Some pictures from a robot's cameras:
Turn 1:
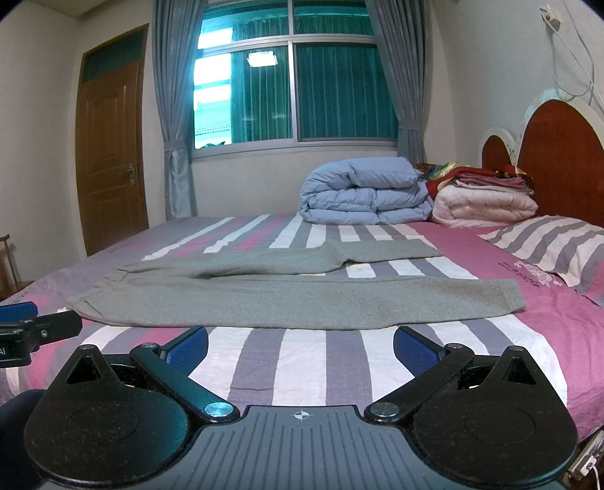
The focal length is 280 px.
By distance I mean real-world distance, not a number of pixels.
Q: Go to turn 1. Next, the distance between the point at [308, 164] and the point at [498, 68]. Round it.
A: About 5 ft.
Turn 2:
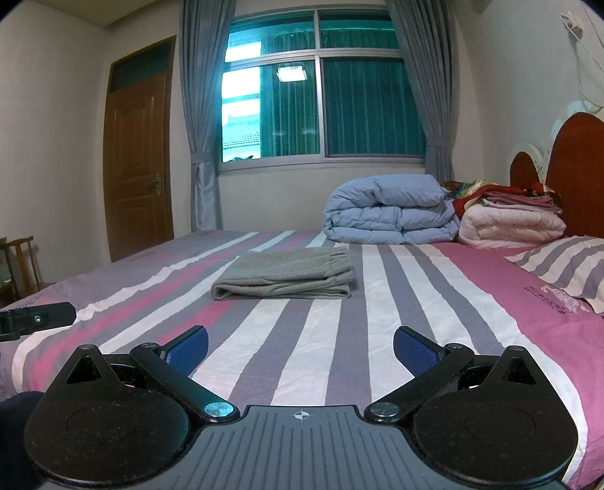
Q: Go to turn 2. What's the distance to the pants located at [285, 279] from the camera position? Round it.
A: About 2 ft.
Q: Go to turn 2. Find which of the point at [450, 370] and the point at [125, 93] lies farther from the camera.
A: The point at [125, 93].
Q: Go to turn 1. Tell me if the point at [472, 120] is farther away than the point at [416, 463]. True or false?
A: True.
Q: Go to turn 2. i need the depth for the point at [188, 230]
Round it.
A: About 7 ft.
